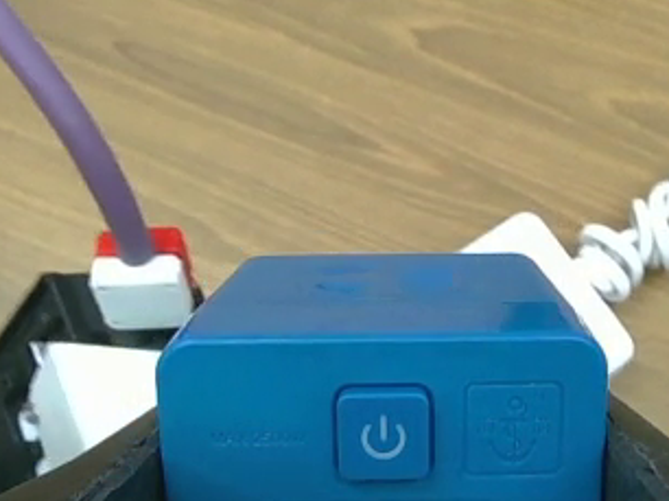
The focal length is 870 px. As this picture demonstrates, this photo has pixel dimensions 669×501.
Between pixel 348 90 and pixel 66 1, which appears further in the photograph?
pixel 66 1

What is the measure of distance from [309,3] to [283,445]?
39.0cm

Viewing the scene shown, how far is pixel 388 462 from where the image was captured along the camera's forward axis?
0.362 feet

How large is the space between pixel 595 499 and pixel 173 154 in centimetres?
35.7

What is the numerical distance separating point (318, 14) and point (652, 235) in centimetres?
21.0

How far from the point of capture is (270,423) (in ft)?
0.370

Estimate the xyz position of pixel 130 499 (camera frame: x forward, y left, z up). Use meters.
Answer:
(0.107, 0.025, -0.030)

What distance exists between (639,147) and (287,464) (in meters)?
0.351

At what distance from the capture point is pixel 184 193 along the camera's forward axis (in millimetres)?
430

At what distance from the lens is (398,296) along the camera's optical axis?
0.134 m

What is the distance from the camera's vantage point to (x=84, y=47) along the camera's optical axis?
18.53 inches

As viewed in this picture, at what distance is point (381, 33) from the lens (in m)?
0.457

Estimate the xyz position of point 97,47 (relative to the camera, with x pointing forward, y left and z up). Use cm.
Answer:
(47.0, 12.2, 10.6)

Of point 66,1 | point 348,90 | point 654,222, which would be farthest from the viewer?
point 66,1

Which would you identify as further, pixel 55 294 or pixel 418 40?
pixel 418 40

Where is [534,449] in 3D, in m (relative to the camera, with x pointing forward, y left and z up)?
(0.110, -0.026, -0.026)

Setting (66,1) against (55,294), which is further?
(66,1)

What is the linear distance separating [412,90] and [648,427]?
0.344 m

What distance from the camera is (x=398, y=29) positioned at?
457mm

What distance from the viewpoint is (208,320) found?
0.123 m

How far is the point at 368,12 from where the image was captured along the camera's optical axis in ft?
1.521

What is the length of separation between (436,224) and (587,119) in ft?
0.314

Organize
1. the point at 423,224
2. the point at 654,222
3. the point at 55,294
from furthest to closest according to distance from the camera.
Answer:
1. the point at 423,224
2. the point at 654,222
3. the point at 55,294
